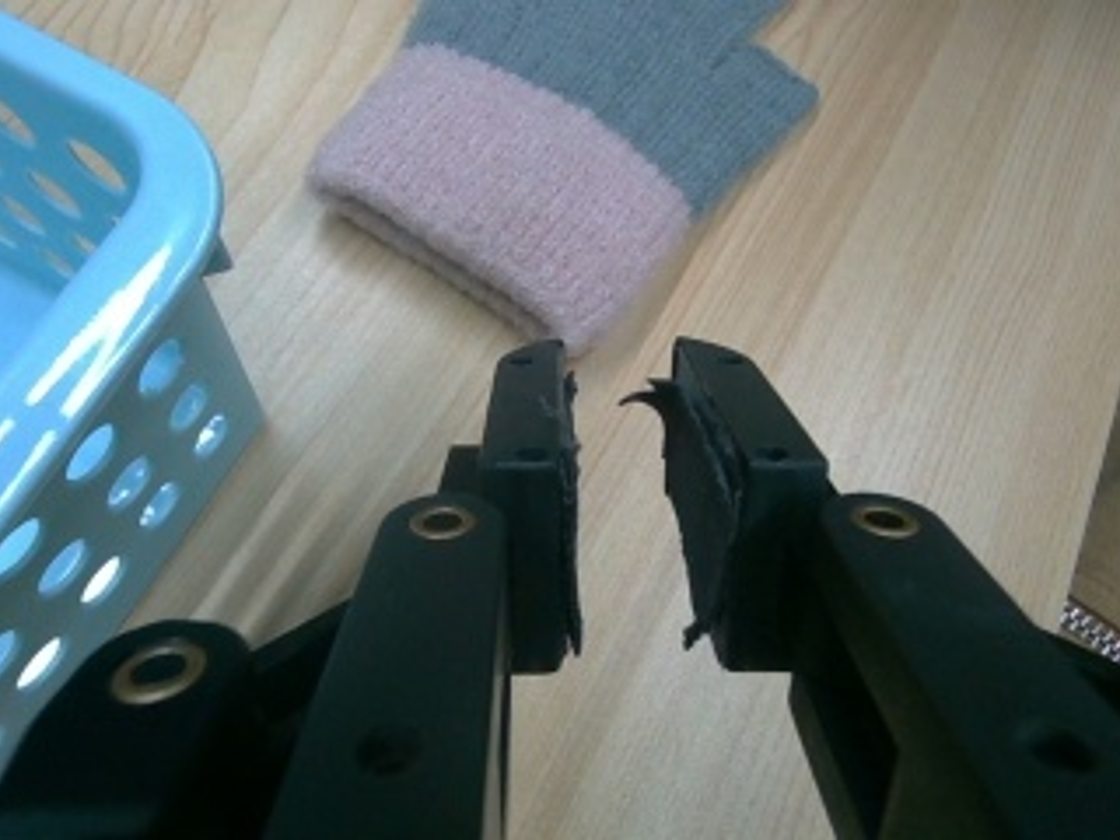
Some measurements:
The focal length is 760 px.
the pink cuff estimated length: 3.1 in
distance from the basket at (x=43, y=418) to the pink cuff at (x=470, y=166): 4.5 in
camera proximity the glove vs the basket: the basket
